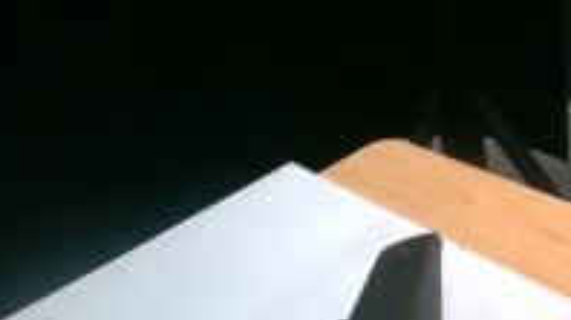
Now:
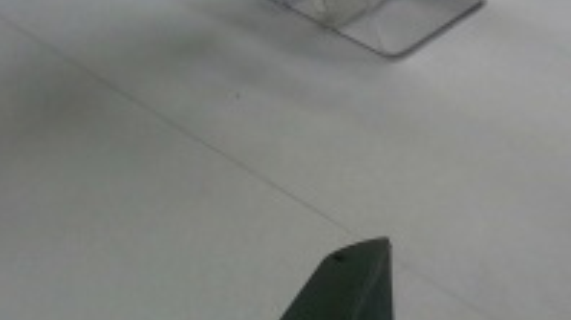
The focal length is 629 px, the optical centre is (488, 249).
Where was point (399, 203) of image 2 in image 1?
out of view
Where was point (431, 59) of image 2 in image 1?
out of view
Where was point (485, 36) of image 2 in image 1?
out of view
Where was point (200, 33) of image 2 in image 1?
out of view
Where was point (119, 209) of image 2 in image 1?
out of view
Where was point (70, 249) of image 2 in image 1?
out of view
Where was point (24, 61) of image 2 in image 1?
out of view
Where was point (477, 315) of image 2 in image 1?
out of view
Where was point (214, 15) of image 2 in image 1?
out of view
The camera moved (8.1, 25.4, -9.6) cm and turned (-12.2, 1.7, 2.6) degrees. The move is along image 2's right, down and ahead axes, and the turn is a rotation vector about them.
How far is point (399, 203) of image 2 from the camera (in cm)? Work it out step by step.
In image 1: out of view, so can't triangulate
Depth by eye ≈ 21.0 cm
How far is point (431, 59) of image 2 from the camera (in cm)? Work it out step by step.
In image 1: out of view, so can't triangulate
Depth by eye ≈ 26.0 cm
